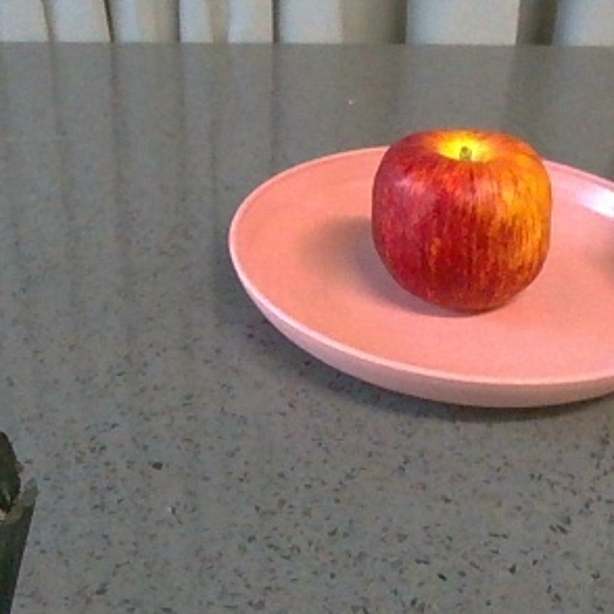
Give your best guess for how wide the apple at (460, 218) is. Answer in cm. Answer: 6.5
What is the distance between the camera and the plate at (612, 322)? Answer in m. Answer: 0.323
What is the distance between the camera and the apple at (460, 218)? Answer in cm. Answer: 29.5
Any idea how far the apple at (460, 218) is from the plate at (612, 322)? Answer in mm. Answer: 81
